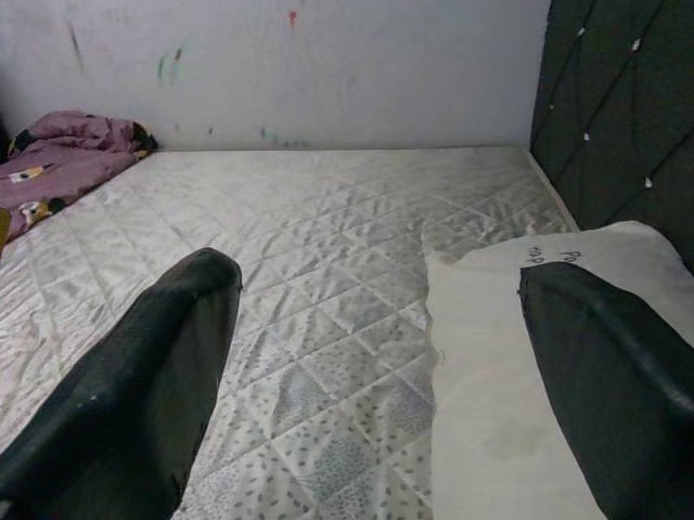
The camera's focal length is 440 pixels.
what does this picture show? a gripper's view over a quilted mattress with a white pillow on the right and a mauve printed cloth in the far left corner.
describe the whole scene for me a bare mattress with a quilted, patterned cover sits against a pale wall that has a few coloured marks on it. a white pillow lies on the right by a dark padded headboard, and a mauve cloth with cartoon prints is bunched up at the far left. two dark gripper fingers reach in from the bottom of the view.
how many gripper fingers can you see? two
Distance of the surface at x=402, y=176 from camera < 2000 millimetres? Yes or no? Yes
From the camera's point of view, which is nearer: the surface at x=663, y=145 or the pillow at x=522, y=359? The pillow at x=522, y=359
